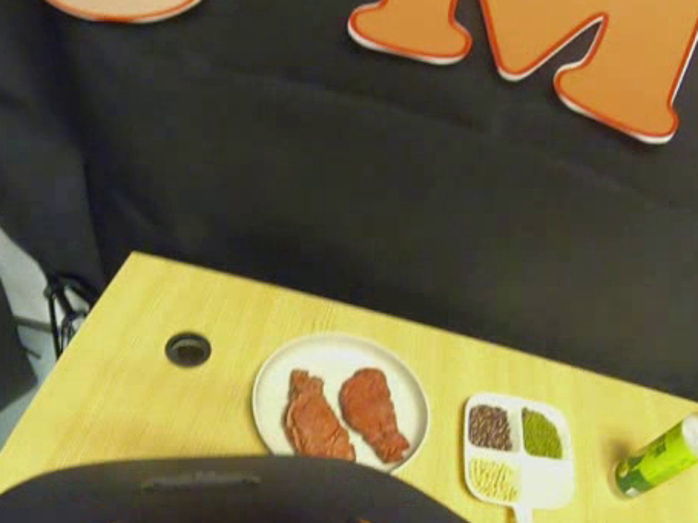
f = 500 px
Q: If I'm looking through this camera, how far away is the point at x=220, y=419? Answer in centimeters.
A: 50 cm
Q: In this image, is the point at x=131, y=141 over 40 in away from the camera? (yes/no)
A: no
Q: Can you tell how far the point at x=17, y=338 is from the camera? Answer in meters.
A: 1.07 m
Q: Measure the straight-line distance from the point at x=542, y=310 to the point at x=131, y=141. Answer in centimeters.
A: 62 cm
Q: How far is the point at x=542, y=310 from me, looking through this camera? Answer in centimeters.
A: 64 cm
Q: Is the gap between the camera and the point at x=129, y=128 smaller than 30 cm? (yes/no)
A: no
